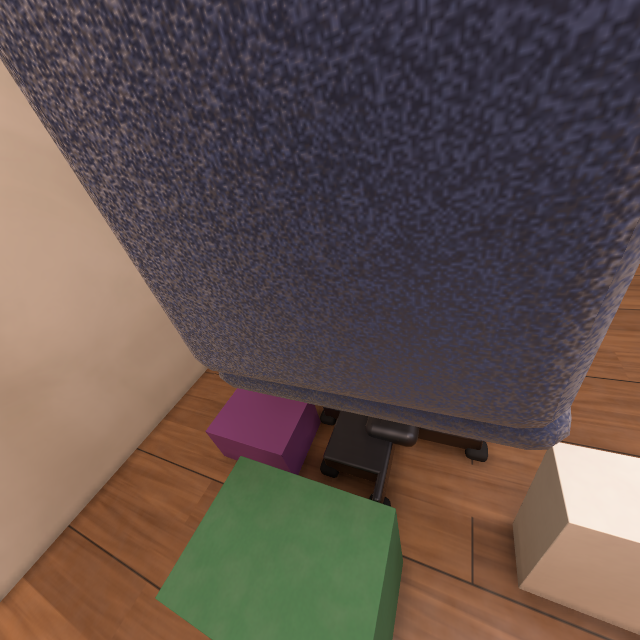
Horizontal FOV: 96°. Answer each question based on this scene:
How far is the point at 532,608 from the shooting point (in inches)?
23.61

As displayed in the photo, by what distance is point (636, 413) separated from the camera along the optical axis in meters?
0.860

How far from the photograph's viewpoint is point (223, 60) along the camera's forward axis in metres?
0.192

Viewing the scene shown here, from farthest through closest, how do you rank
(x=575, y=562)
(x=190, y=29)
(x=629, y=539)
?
1. (x=575, y=562)
2. (x=629, y=539)
3. (x=190, y=29)

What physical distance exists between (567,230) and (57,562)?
142.4 centimetres

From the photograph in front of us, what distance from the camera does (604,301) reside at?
7.95 inches

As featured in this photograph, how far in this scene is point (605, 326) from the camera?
0.224m

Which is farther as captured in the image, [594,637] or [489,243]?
[594,637]

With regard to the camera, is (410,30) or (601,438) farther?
(601,438)

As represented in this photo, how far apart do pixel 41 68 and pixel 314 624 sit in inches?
28.74

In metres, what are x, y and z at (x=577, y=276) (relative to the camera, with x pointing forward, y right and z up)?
(0.193, 0.174, 0.029)

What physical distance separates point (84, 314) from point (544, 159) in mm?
1218

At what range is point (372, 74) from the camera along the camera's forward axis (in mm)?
167

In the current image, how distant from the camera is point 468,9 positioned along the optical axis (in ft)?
0.456

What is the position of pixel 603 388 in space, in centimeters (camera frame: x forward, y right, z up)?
(94.2, 93.7, -22.6)

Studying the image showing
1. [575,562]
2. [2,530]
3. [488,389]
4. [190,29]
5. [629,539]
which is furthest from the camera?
[2,530]

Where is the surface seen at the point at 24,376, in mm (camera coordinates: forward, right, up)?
(833, -863, -165)

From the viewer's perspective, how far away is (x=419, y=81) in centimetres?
16.1

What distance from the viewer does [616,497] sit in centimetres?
41.9

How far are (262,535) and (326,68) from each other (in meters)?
0.667

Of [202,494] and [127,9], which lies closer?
[127,9]

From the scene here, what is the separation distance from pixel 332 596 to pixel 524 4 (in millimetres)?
658

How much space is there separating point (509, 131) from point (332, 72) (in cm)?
10.9
